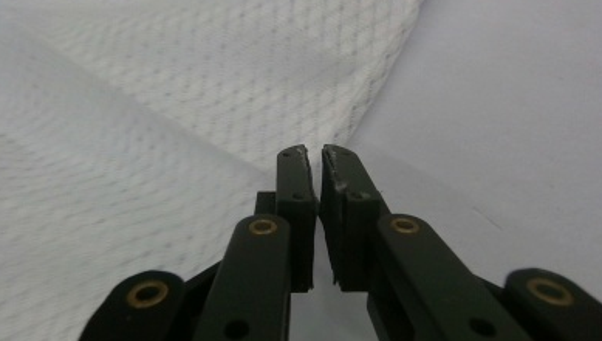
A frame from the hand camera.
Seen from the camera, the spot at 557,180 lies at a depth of 0.12 m.
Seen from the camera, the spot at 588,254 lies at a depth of 0.11 m.
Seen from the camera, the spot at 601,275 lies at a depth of 0.10 m.
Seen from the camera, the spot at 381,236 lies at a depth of 0.07 m.
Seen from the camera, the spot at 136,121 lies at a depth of 0.14 m.
